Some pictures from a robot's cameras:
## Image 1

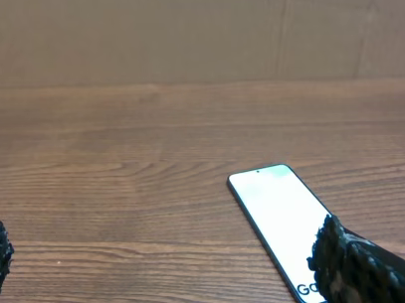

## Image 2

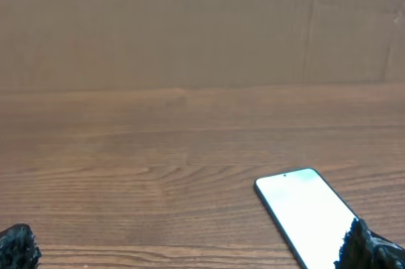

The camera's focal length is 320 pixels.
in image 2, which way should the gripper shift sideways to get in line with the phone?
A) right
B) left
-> A) right
